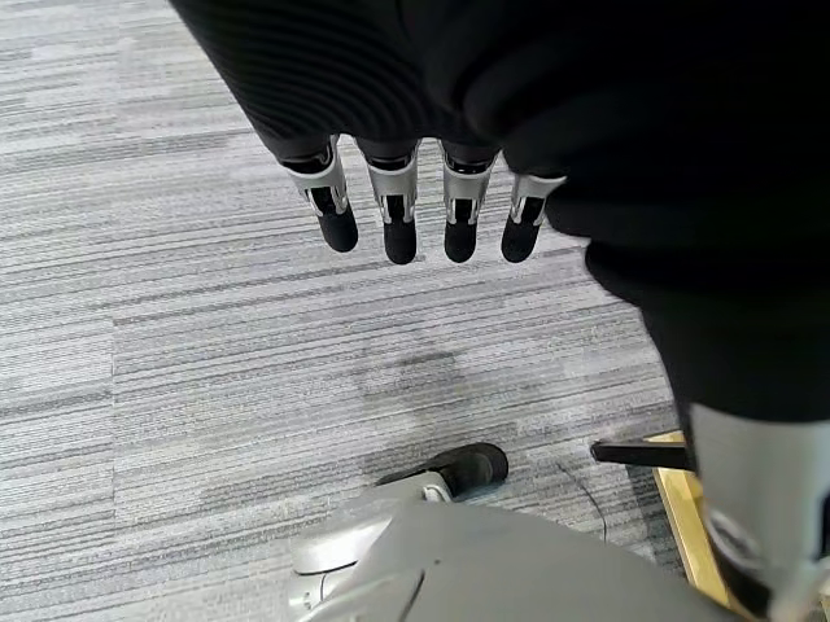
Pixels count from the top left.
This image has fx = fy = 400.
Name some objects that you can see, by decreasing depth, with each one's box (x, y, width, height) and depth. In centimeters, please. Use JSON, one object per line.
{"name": "yellow wooden frame", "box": [648, 432, 103, 187], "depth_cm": 47.5}
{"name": "black metal leg", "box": [591, 441, 100, 29], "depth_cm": 42.0}

